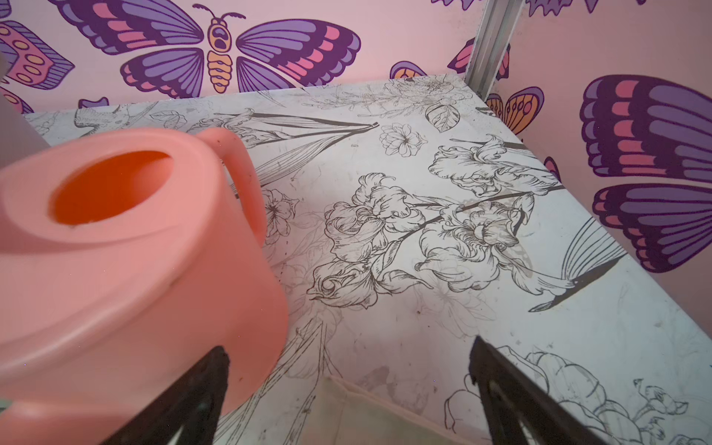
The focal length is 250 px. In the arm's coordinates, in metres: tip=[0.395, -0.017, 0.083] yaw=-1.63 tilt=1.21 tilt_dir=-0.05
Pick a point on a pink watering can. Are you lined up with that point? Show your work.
Pink watering can: pixel (137, 279)
Where the gripper would land, going straight down: (351, 395)
Gap right in the image ~ -0.056 m
Gap up in the image ~ 0.008 m
Image right, in the arm's axes = (cos(yaw), sin(yaw)) = (cos(-1.63), sin(-1.63)) = (-0.059, -0.998)
Image up, in the arm's axes = (-sin(yaw), cos(yaw)) = (0.998, -0.059)
Move = gap right * image right + gap up * image up = -0.056 * (-0.059, -0.998) + 0.008 * (0.998, -0.059) = (0.011, 0.055) m
Goal = tip + move = (0.395, -0.017) + (0.011, 0.055) = (0.406, 0.038) m
Distance to move = sqrt(0.011**2 + 0.055**2) = 0.056 m
Lined up (within 0.02 m)? 0.056 >= 0.02, so no
